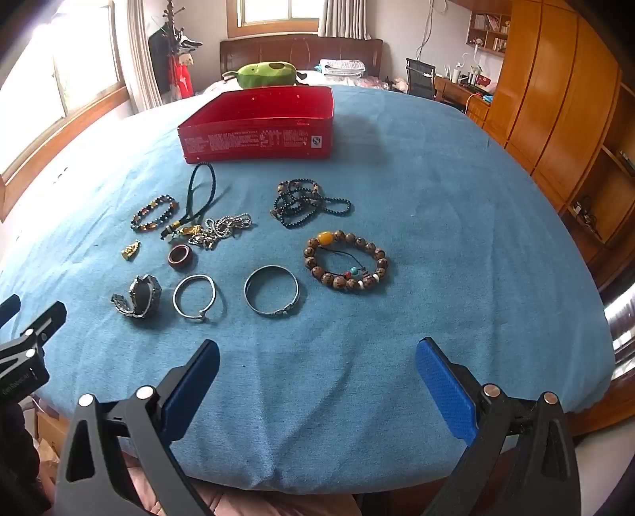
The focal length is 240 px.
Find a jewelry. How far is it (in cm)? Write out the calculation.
Location: (356, 278)
Endpoints: (306, 244), (382, 278)
Apparent span = √((382 - 306)² + (278 - 244)²) = 83 px
Real span ≈ 7.9 cm
Distance = focal length · real span / apparent span = 240 · 7.9 / 83 = 22.8 cm
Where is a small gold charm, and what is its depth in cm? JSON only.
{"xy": [131, 249], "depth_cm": 23.2}
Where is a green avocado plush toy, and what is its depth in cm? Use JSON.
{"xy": [261, 74], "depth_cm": 52.7}
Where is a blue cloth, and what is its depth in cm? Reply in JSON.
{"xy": [318, 400], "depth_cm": 16.5}
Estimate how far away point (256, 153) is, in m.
0.333
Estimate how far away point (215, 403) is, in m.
0.156
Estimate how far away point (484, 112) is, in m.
1.421
